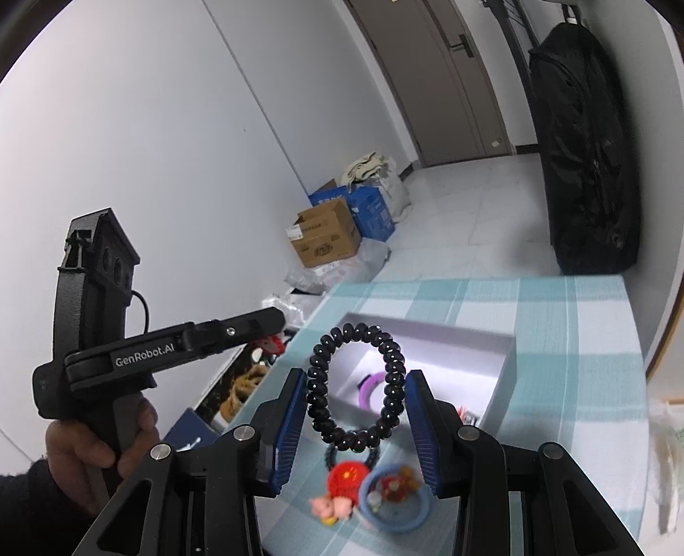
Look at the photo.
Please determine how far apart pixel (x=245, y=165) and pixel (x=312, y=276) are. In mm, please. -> Around 594 mm.
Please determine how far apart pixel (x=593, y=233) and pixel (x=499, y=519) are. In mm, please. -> Around 470 mm.
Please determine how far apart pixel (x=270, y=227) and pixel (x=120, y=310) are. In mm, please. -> Around 1170 mm.
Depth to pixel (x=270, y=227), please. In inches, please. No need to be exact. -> Around 51 in.
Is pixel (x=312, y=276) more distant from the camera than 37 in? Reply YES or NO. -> YES.
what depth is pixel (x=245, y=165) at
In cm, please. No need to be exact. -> Around 119 cm.
